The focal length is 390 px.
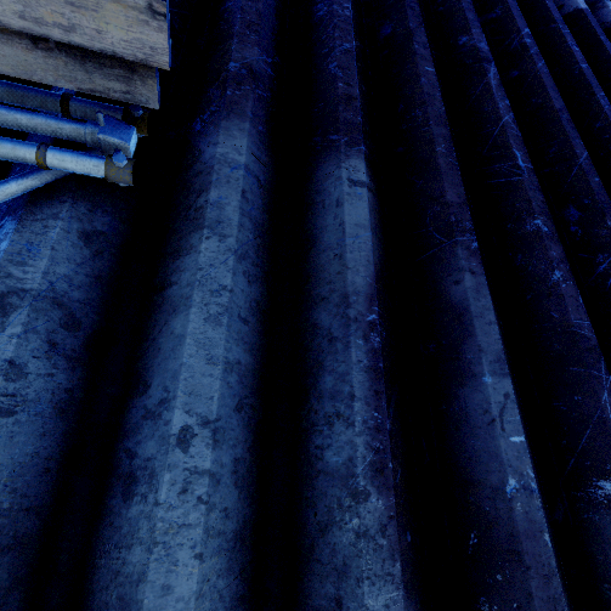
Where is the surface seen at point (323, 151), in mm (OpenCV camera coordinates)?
(88, -693, 1693)

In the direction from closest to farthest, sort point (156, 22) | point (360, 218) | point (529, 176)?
point (156, 22) → point (360, 218) → point (529, 176)

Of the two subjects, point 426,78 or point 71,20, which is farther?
point 426,78

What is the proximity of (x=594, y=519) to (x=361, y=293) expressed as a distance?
112 centimetres

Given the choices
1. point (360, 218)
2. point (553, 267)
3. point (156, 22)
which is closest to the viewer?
point (156, 22)

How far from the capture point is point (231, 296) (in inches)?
49.0

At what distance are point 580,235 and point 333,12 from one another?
1857mm

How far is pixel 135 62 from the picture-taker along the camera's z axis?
1.07 m

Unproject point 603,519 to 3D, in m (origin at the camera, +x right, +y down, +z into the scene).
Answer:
(1.03, 0.73, 1.30)

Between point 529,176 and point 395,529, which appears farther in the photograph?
point 529,176

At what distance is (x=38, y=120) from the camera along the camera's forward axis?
1179mm

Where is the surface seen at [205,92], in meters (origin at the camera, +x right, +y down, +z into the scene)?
(-0.43, -0.94, 1.70)

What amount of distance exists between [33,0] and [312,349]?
114 cm

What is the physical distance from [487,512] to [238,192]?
1339 millimetres

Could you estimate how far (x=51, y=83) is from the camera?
113 cm

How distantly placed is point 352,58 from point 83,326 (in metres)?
1.79

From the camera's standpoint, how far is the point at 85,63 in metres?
1.08

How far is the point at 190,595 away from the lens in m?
0.92

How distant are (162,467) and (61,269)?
63 cm

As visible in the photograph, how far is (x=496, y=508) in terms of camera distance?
1.19 metres

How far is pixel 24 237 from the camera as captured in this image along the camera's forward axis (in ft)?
3.82

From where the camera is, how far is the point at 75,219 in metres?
1.25

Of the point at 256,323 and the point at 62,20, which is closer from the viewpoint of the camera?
the point at 62,20
